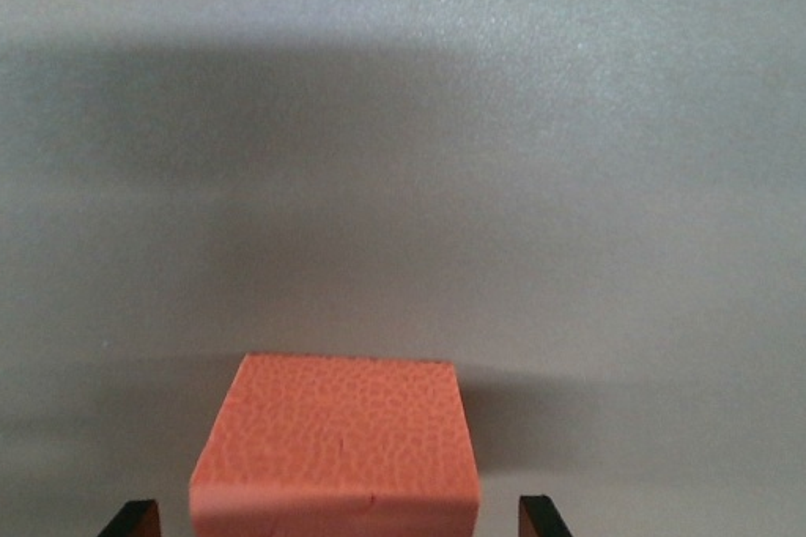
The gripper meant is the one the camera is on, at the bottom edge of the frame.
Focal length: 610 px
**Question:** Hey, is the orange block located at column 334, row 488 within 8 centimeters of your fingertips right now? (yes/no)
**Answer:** yes

